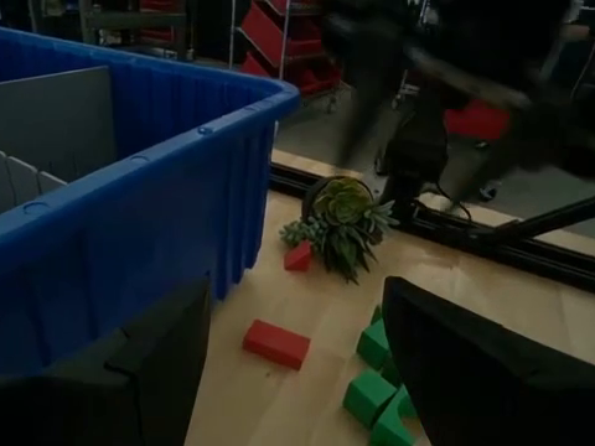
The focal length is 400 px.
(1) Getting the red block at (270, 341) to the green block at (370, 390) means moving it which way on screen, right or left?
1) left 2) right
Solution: 2
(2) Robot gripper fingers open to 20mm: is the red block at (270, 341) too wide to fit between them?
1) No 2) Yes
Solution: 2
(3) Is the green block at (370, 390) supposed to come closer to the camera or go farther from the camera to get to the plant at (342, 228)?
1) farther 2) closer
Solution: 1
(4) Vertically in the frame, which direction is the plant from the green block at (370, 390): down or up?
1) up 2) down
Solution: 1
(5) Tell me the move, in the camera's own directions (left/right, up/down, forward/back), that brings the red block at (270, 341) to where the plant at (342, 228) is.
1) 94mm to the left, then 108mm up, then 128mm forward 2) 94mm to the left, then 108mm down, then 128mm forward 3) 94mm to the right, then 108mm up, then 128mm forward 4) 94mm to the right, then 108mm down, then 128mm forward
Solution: 3
